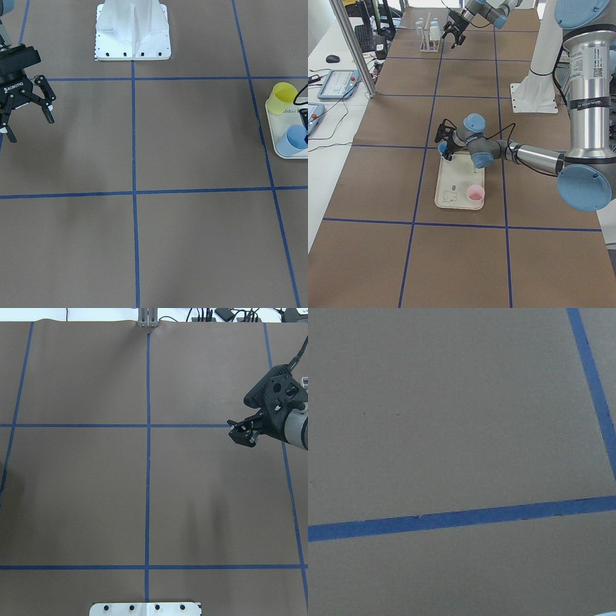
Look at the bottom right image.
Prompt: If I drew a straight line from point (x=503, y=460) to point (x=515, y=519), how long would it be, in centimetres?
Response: around 4.2 cm

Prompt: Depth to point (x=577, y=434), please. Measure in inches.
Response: around 11.5 in

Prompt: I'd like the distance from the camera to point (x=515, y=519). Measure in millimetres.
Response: around 261 mm

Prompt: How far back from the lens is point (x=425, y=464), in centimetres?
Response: around 28.0 cm

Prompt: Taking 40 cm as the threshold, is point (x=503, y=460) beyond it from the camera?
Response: nope

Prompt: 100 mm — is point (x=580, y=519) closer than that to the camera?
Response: nope

